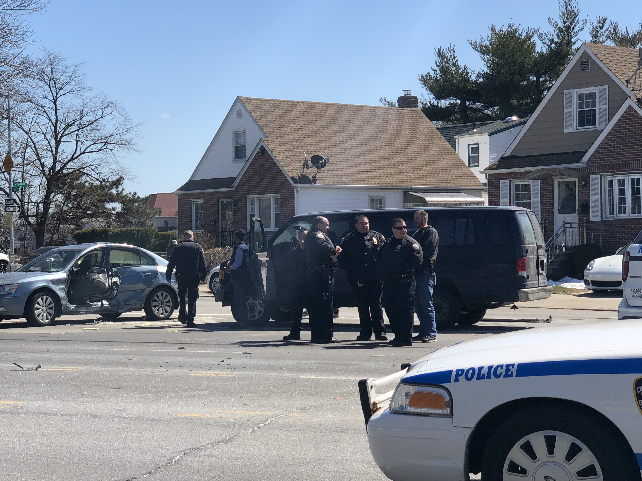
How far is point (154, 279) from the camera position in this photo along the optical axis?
1612 centimetres

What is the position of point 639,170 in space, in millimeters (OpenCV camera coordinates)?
(9753, -2148, 24188)

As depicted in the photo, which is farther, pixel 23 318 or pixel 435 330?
pixel 23 318

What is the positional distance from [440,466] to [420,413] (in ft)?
0.92

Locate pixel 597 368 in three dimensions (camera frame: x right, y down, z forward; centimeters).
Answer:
(132, 61, 377)

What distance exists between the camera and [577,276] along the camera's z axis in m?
24.2

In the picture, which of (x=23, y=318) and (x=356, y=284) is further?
(x=23, y=318)

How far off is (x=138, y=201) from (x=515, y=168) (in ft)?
180

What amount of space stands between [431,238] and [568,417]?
305 inches

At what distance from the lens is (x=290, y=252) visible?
1170 centimetres

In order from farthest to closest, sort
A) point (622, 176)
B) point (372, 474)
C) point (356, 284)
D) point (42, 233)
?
point (42, 233), point (622, 176), point (356, 284), point (372, 474)

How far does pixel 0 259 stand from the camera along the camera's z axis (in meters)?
30.3

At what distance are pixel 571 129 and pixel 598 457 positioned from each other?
24918 millimetres

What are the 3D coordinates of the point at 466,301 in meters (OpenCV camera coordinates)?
(2.40, 1.00, 13.00)

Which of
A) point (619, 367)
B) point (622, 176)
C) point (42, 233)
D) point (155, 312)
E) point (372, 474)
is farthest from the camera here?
point (42, 233)

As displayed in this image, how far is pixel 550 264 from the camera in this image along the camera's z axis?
2427cm

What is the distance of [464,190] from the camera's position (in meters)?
35.9

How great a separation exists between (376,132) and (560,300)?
19.7 metres

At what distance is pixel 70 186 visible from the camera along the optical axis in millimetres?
38406

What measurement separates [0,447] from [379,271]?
19.4 feet

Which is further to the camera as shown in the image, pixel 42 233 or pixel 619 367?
pixel 42 233

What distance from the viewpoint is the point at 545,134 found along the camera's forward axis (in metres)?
27.7

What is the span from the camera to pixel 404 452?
4078 mm
